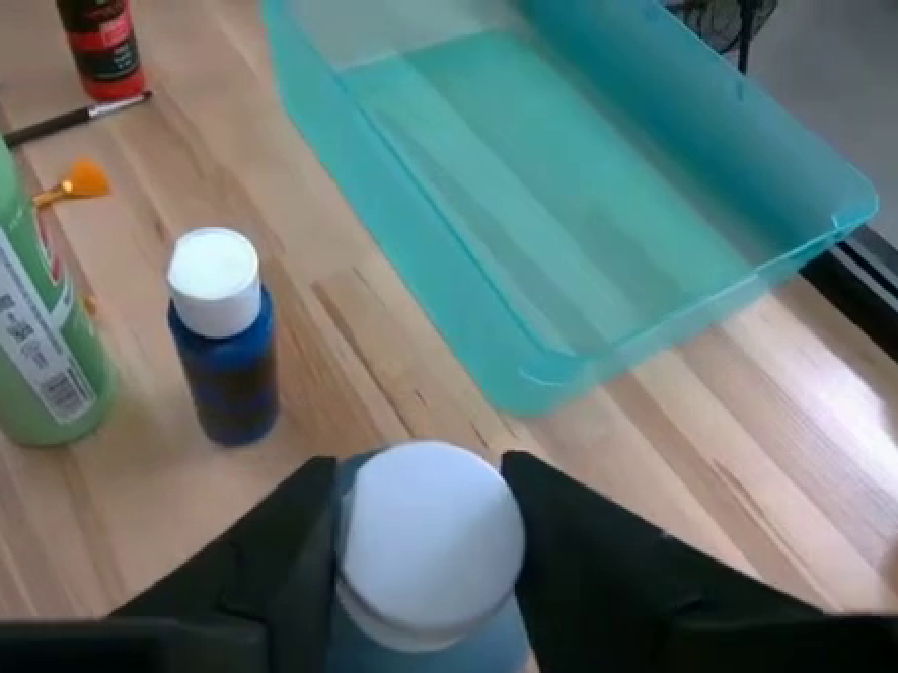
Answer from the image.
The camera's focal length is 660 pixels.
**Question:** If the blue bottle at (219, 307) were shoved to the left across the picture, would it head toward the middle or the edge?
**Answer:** the edge

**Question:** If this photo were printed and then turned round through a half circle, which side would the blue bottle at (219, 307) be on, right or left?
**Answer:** right

